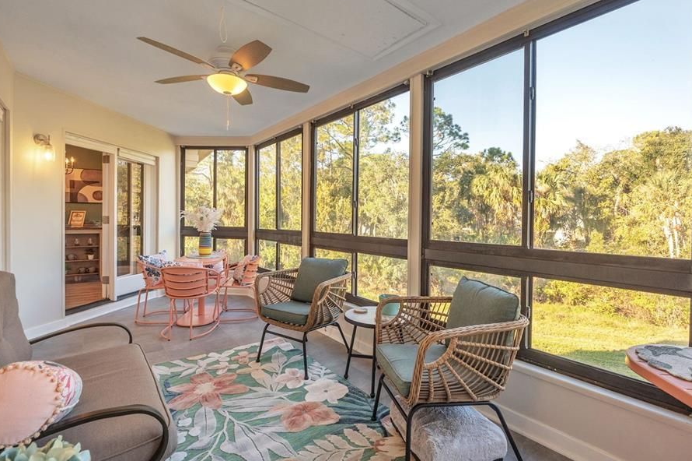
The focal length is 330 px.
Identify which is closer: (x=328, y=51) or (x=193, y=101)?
(x=328, y=51)

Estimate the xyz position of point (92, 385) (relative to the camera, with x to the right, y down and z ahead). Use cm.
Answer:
(-115, 71, 155)

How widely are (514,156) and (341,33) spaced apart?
1.47 metres

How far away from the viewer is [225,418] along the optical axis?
2.13 meters

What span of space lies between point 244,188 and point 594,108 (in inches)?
196

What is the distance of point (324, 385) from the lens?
2.55 metres

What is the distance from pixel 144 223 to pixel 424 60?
478 cm

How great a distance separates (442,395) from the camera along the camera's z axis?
1.63 metres

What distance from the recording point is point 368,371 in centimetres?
283

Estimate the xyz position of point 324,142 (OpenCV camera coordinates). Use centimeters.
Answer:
(-26, -106, 405)

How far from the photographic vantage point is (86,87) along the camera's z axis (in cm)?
365

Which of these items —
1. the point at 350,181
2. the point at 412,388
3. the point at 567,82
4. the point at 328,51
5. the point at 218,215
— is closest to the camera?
the point at 412,388

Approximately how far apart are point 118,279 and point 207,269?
213 centimetres

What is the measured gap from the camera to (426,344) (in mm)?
1566

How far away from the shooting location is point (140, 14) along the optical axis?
7.26ft

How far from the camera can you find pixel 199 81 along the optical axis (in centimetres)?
333

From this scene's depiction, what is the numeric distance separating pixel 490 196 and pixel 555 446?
1.52m

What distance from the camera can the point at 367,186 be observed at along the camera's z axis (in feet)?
11.3

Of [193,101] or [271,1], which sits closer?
[271,1]

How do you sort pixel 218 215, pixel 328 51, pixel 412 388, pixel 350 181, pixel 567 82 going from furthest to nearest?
pixel 218 215
pixel 350 181
pixel 328 51
pixel 567 82
pixel 412 388

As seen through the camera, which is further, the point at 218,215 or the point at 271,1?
the point at 218,215

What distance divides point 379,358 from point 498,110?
1.83 metres

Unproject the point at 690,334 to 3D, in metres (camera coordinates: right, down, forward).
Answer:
(1.63, 0.49, 1.56)
